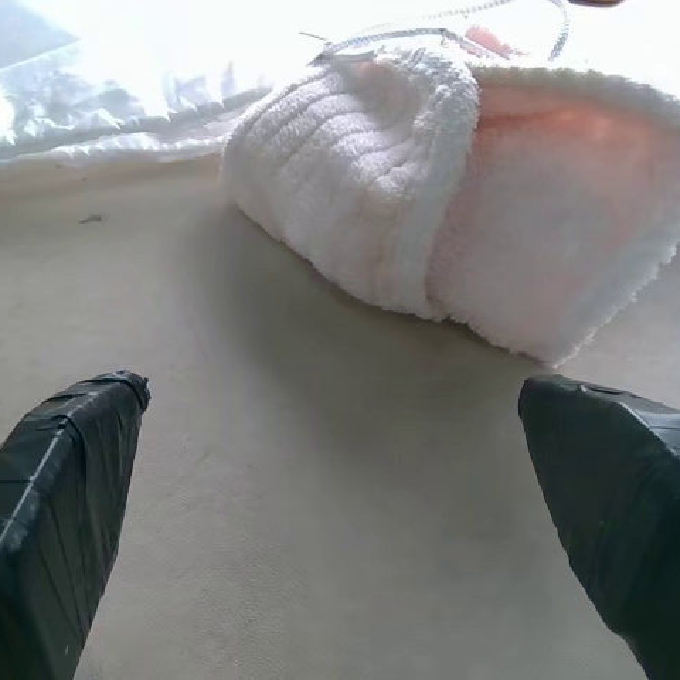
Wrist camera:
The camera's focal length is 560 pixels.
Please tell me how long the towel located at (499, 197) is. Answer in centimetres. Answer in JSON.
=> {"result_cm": 13.0}
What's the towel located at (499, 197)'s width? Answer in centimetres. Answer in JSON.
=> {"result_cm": 6.7}
